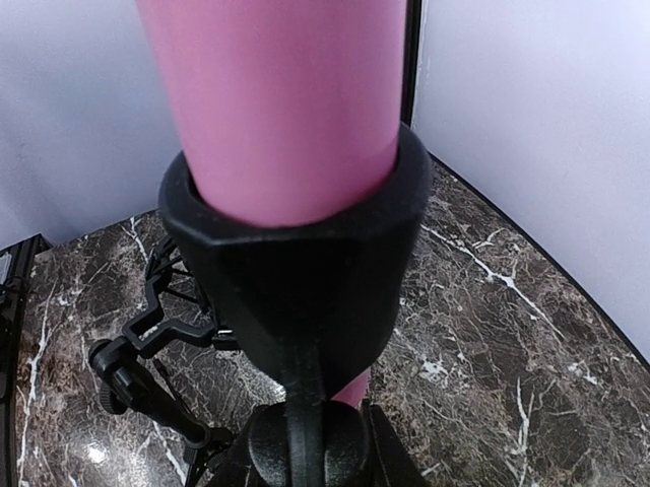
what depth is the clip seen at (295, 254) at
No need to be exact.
I'd estimate 2in.
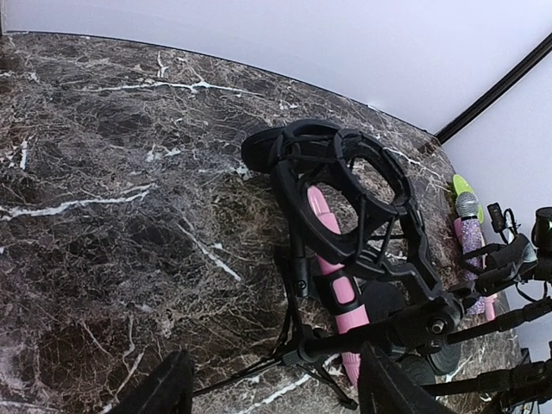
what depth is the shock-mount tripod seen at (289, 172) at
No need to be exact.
I'd estimate 5in.
